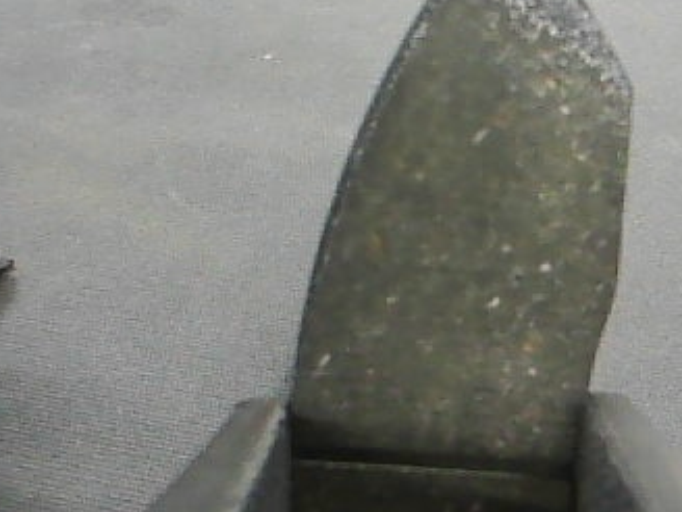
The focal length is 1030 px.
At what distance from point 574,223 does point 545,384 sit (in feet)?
0.059

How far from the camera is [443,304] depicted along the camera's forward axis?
0.113 metres

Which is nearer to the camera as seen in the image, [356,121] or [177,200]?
[177,200]

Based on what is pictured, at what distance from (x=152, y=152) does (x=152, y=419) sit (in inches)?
7.81

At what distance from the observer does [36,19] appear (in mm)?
720

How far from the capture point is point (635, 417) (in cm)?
11.0

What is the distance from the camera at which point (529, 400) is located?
113 millimetres

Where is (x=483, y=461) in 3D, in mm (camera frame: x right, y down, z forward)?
(16, 23, 114)

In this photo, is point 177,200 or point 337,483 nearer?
point 337,483

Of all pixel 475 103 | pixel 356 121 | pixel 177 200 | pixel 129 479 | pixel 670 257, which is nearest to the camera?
pixel 475 103

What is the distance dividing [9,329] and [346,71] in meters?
0.264

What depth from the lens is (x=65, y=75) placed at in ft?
2.152

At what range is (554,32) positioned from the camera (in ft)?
0.358

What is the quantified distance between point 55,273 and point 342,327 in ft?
1.357

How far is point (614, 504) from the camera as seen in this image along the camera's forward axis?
99 mm

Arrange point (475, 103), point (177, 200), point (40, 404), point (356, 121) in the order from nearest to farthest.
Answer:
point (475, 103), point (40, 404), point (177, 200), point (356, 121)

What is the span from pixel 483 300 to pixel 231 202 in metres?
0.434

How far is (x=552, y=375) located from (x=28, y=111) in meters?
0.562

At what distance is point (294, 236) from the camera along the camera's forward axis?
51.4 cm

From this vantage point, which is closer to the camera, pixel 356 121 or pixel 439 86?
pixel 439 86

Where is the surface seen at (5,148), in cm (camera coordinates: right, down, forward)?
(-18.7, -6.1, 59.5)

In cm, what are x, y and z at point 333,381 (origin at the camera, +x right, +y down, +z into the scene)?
(-0.1, 1.4, 11.5)

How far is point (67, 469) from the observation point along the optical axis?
0.415 m
